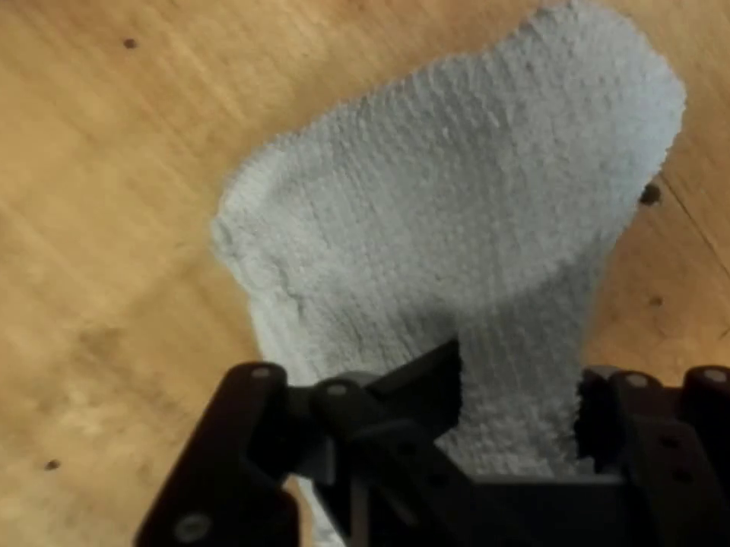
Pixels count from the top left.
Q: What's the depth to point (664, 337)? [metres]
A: 0.259
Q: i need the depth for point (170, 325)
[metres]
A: 0.257
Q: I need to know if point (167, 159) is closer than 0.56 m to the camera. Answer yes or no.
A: Yes
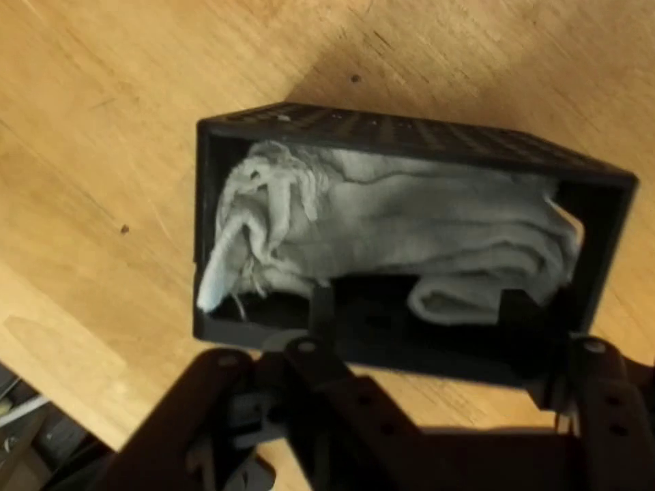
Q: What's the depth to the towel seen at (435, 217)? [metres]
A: 0.201
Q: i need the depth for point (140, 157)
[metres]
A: 0.302
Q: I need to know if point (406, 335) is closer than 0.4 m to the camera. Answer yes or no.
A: Yes
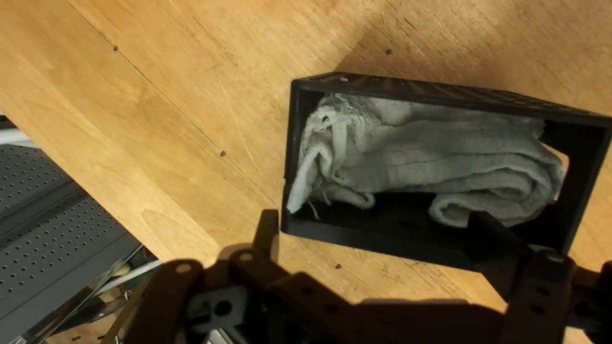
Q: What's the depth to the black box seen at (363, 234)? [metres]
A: 0.174
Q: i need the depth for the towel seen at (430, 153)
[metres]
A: 0.196
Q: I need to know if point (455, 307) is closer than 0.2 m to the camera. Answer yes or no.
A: Yes
